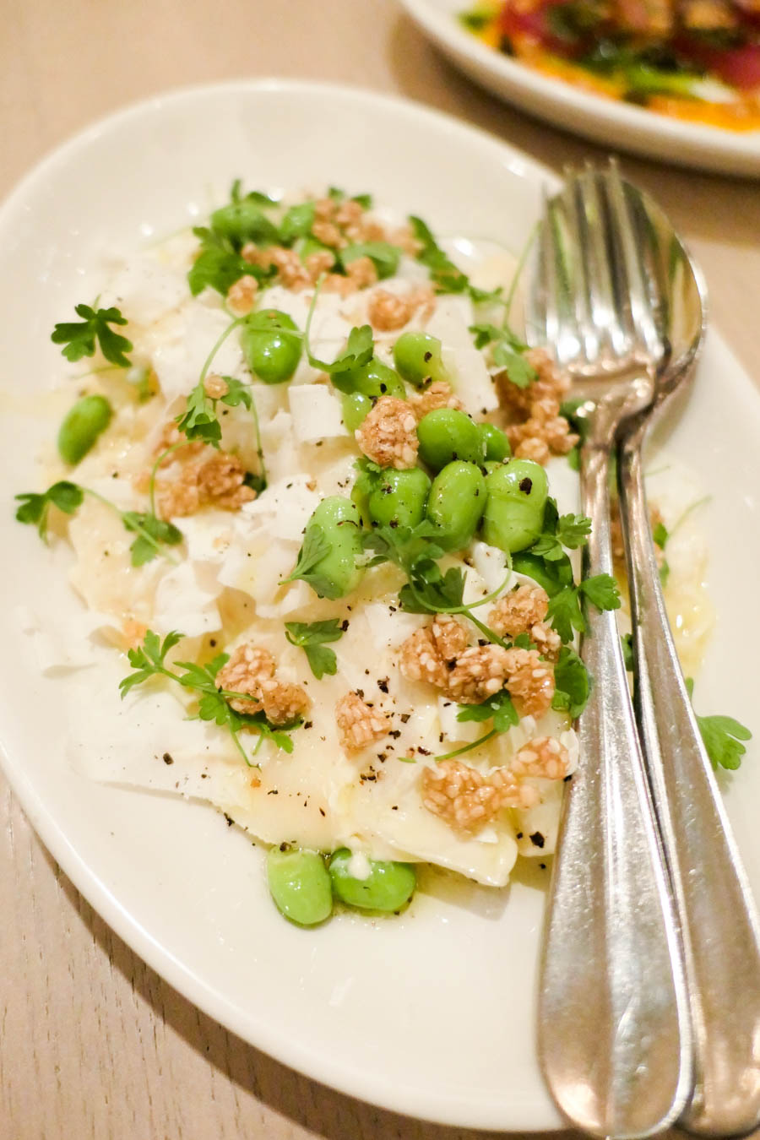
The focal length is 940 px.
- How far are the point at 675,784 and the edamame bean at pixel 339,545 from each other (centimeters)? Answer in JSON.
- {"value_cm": 7.6}
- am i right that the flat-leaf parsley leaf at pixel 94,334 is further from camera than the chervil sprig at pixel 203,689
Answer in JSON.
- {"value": true}
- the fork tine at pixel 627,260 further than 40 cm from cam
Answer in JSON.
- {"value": false}
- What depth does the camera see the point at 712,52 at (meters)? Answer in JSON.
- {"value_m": 0.335}
